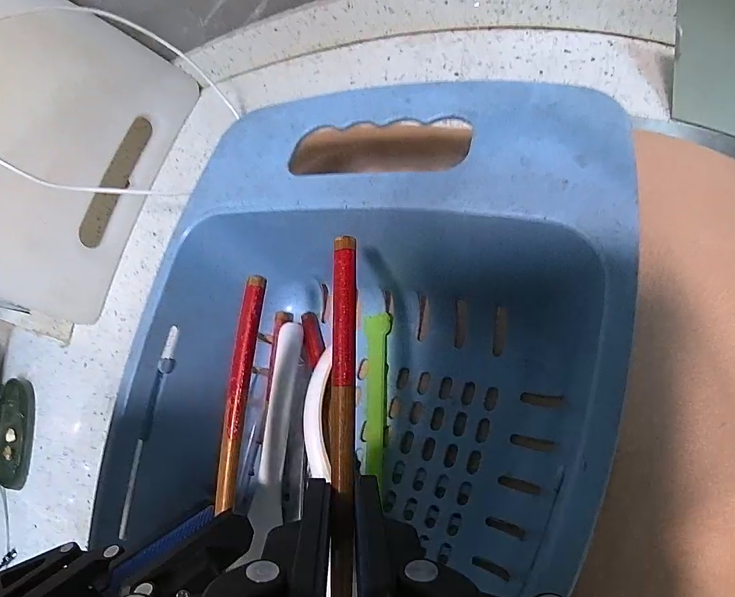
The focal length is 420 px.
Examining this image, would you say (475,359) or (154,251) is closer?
(475,359)

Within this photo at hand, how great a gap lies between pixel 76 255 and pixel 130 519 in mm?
254

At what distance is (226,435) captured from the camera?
139 mm

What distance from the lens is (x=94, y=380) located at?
0.297 metres

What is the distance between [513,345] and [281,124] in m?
0.142

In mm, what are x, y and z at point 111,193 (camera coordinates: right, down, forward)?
(-230, -109, 325)

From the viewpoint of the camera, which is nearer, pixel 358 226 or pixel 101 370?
pixel 358 226

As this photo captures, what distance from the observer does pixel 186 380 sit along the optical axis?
0.181 meters

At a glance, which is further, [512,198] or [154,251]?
[154,251]

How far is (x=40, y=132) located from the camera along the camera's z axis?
10.16 inches

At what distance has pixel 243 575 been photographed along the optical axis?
0.067 metres

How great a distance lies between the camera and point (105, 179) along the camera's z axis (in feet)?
1.046

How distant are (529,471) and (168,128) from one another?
424 millimetres

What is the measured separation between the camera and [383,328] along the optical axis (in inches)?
7.73

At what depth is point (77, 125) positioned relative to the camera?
288mm

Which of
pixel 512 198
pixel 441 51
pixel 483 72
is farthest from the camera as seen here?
pixel 441 51

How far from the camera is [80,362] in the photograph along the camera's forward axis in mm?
317

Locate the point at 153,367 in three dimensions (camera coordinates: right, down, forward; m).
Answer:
(-0.094, 0.028, 0.166)

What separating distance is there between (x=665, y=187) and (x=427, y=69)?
187mm

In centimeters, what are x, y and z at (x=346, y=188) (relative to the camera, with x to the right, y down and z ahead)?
(-0.7, -3.9, 14.5)

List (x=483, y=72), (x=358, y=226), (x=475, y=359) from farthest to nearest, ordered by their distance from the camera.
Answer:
(x=483, y=72)
(x=475, y=359)
(x=358, y=226)

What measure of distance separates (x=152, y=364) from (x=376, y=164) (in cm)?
12.5
